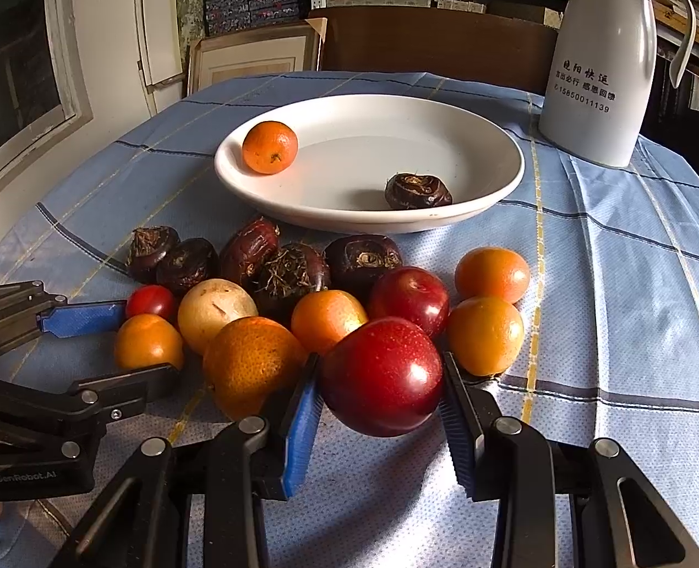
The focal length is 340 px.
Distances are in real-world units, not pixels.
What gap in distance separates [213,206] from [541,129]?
1.320ft

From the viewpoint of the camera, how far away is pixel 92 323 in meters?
0.150

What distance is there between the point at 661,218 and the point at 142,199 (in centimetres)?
52.8

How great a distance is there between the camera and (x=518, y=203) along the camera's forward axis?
9.67 inches

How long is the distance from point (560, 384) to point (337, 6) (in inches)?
53.17

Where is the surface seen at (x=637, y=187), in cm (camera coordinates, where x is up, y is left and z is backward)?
(11.2, -33.0, -27.5)

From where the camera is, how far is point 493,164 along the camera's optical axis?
258 millimetres

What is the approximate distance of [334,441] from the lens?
133 millimetres

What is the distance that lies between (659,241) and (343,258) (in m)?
0.282

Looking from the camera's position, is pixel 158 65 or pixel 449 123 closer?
pixel 449 123

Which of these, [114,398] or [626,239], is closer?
[114,398]

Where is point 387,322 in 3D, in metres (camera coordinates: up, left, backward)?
(-0.012, -0.012, -0.109)

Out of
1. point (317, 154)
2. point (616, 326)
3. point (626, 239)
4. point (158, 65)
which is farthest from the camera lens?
point (158, 65)

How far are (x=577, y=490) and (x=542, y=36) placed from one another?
122.7 cm

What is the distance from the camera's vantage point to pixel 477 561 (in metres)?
0.090

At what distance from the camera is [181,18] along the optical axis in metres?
1.019

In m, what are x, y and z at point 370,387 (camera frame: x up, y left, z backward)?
(-0.031, -0.006, -0.096)

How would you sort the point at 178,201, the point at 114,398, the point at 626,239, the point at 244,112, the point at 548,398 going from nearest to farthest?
the point at 114,398, the point at 548,398, the point at 626,239, the point at 178,201, the point at 244,112

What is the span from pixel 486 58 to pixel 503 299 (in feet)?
3.647

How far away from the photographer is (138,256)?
0.192m

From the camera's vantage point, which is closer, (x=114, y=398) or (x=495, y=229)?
(x=114, y=398)

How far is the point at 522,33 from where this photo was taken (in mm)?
766

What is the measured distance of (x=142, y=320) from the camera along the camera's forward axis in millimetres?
143
